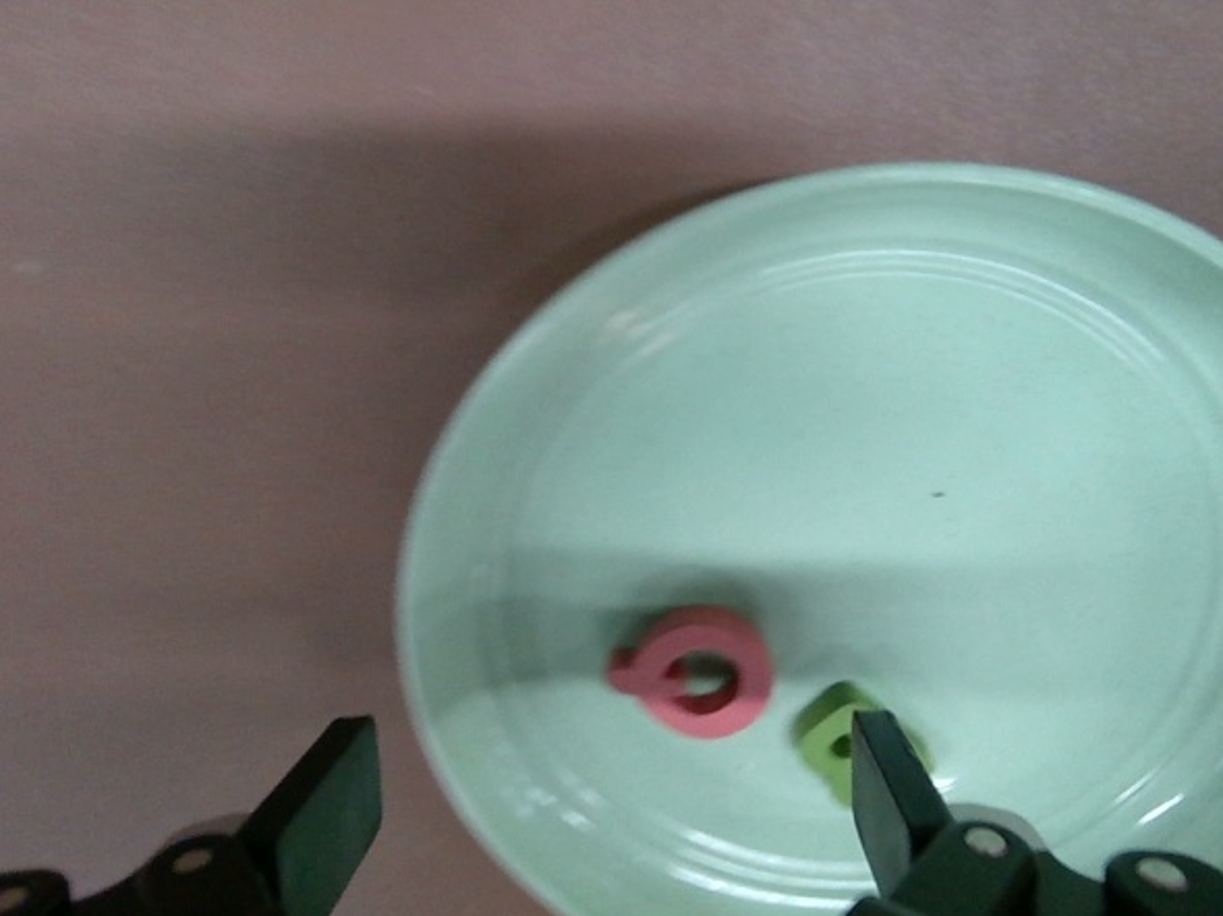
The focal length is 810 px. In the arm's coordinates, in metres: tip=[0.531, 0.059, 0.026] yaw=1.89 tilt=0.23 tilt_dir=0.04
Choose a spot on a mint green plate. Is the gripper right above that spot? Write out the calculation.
Mint green plate: pixel (996, 390)
Where the gripper would land: (625, 664)
Offset right in the image ≈ 0.077 m
Offset up in the image ≈ 0.065 m
Image right, in the arm's axes = (cos(yaw), sin(yaw)) = (cos(1.89), sin(1.89)) = (-0.314, 0.949)
Image up, in the arm's axes = (-sin(yaw), cos(yaw)) = (-0.949, -0.314)
Move = offset right * image right + offset up * image up = 0.077 * (-0.314, 0.949) + 0.065 * (-0.949, -0.314) = (-0.086, 0.053) m
New position = tip + move = (0.531, 0.059) + (-0.086, 0.053) = (0.445, 0.112) m
Distance to move = sqrt((-0.086)^2 + 0.053^2) = 0.101 m
Lined up (within 0.02 m)? 0.101 >= 0.02, so no
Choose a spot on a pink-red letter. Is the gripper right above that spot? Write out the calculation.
Pink-red letter: pixel (693, 670)
Where the gripper would land: (625, 664)
Offset right in the image ≈ 0.016 m
Offset up in the image ≈ -0.004 m
Image right, in the arm's axes = (cos(yaw), sin(yaw)) = (cos(1.89), sin(1.89)) = (-0.314, 0.949)
Image up, in the arm's axes = (-sin(yaw), cos(yaw)) = (-0.949, -0.314)
Move = offset right * image right + offset up * image up = 0.016 * (-0.314, 0.949) + (-0.004) * (-0.949, -0.314) = (-0.001, 0.016) m
New position = tip + move = (0.531, 0.059) + (-0.001, 0.016) = (0.530, 0.075) m
Distance to move = sqrt((-0.001)^2 + 0.016^2) = 0.016 m
Lined up (within 0.02 m)? 0.016 < 0.02, so yes
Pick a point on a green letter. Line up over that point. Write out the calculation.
Green letter: pixel (834, 722)
Where the gripper would land: (625, 664)
Offset right in the image ≈ 0.049 m
Offset up in the image ≈ -0.015 m
Image right, in the arm's axes = (cos(yaw), sin(yaw)) = (cos(1.89), sin(1.89)) = (-0.314, 0.949)
Image up, in the arm's axes = (-sin(yaw), cos(yaw)) = (-0.949, -0.314)
Move = offset right * image right + offset up * image up = 0.049 * (-0.314, 0.949) + (-0.015) * (-0.949, -0.314) = (-0.001, 0.051) m
New position = tip + move = (0.531, 0.059) + (-0.001, 0.051) = (0.530, 0.110) m
Distance to move = sqrt((-0.001)^2 + 0.051^2) = 0.051 m
Already lined up (within 0.02 m)? 0.051 >= 0.02, so no
